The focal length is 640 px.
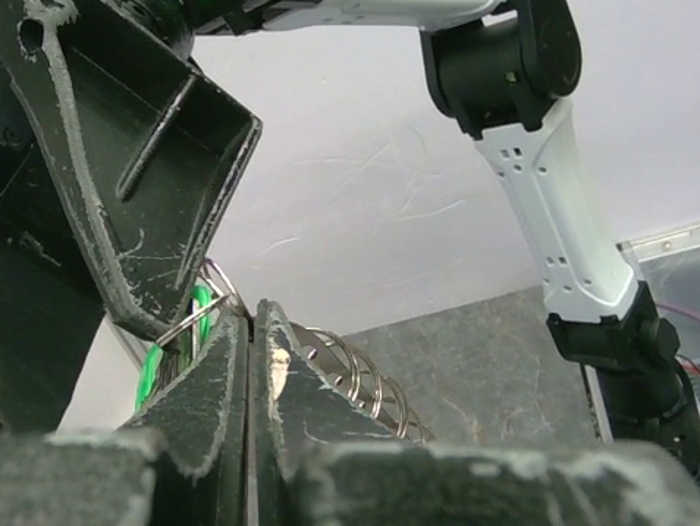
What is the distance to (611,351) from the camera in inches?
22.51

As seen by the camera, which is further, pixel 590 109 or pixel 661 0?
pixel 590 109

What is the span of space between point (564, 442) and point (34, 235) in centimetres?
58.9

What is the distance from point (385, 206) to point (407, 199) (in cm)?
3.3

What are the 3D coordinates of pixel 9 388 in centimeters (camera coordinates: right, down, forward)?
(-9.1, 3.4, 16.0)

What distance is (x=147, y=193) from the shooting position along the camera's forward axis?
14.8 centimetres

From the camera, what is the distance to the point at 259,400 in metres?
0.09

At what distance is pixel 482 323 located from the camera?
2.900 feet

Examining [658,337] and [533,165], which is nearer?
[533,165]

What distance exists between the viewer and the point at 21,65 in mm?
142

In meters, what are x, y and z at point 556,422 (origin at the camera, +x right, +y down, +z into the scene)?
(0.208, 0.162, 0.690)

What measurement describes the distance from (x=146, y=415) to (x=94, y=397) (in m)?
1.04

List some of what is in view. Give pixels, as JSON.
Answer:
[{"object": "strung rings", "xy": [350, 375]}]

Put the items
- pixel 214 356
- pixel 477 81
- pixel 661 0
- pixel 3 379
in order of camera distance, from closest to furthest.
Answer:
pixel 214 356 < pixel 3 379 < pixel 477 81 < pixel 661 0

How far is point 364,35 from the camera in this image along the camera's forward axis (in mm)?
810

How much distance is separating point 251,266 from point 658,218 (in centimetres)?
57.4

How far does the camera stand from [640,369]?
1.920 feet

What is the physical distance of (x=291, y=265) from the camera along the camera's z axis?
1.00 m
